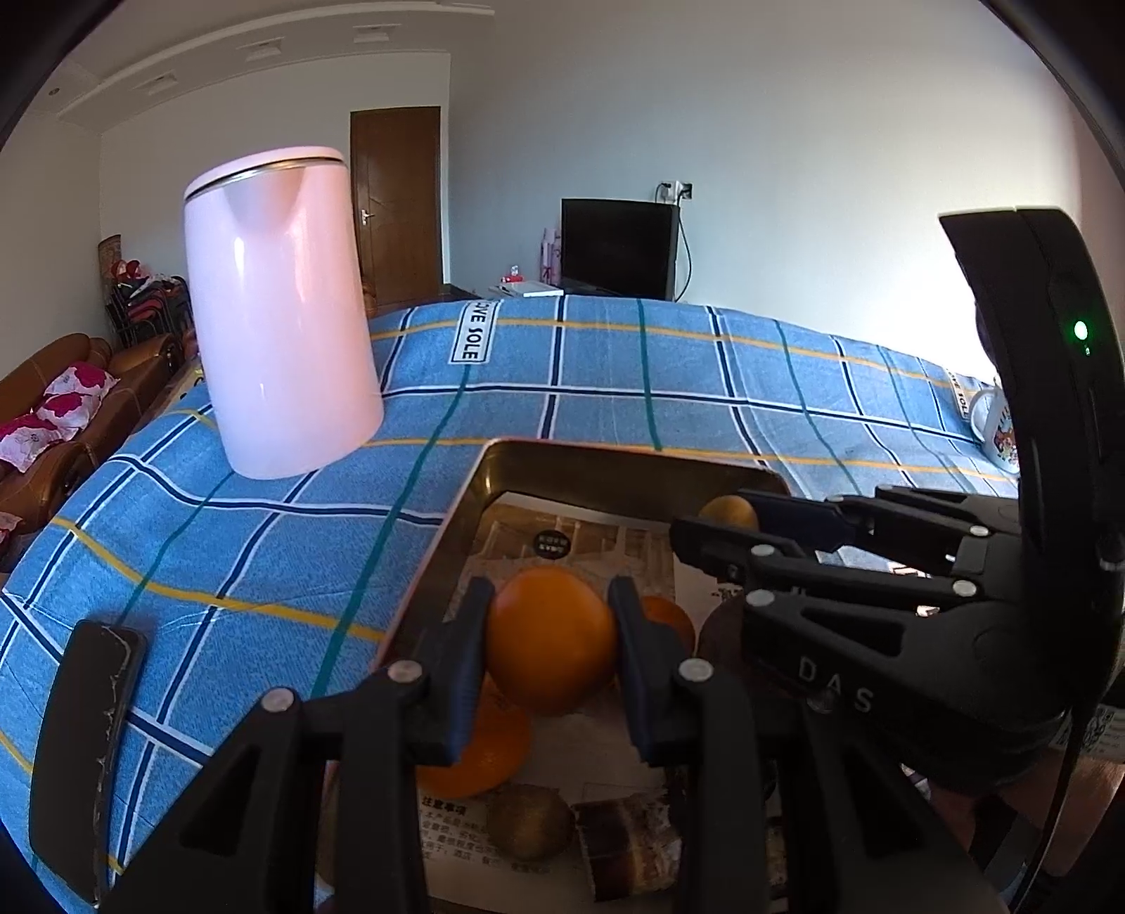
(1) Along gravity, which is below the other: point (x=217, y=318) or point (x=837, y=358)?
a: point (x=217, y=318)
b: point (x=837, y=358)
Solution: b
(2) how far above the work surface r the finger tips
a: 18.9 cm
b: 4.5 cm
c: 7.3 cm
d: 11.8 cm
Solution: b
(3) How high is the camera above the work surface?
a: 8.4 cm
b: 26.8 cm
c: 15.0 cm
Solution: c
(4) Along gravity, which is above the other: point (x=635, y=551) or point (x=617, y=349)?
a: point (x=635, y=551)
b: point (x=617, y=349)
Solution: b
